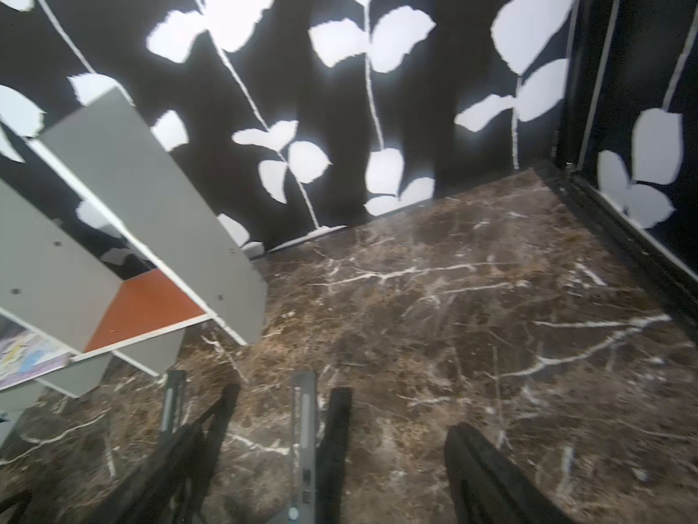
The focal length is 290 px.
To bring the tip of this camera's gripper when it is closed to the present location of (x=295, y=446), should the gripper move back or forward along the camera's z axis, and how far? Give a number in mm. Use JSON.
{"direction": "forward", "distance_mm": 171}

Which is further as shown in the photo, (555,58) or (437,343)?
(555,58)

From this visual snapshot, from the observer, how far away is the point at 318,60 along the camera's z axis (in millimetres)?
436

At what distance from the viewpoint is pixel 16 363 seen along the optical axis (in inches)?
17.82

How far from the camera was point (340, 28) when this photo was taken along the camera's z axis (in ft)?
1.360

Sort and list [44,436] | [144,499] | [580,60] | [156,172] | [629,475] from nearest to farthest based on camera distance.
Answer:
[144,499] < [629,475] < [156,172] < [580,60] < [44,436]

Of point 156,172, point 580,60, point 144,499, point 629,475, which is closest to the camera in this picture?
point 144,499

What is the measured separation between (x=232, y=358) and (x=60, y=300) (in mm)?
274

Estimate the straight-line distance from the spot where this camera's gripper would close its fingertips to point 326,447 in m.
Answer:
0.294

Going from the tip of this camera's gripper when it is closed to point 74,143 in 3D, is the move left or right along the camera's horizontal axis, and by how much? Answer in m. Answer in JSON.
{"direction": "left", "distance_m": 0.251}

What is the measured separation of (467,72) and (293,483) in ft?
1.784

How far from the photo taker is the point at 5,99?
16.84 inches

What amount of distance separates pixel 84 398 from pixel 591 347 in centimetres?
82.8

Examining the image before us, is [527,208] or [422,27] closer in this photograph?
[422,27]

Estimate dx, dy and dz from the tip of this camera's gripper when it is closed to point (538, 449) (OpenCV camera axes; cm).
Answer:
(18.8, 11.4, 20.2)

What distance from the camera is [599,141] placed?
1.644 ft

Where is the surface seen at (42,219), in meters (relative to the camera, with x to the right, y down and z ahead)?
(-0.479, -0.062, 0.413)

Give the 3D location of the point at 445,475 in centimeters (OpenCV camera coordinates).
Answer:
(9.5, 20.0, 30.1)

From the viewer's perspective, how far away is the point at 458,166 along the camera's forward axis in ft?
1.862

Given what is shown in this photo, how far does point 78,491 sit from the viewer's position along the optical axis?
0.405m

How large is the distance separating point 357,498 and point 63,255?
0.543 metres

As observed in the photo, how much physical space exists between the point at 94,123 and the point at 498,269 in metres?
0.519

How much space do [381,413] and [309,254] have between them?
0.324 metres

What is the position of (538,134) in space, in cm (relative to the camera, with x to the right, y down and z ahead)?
(31.6, -20.0, 53.6)

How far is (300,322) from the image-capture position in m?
0.487

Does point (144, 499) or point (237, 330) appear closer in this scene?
point (144, 499)

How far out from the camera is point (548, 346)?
0.353 metres
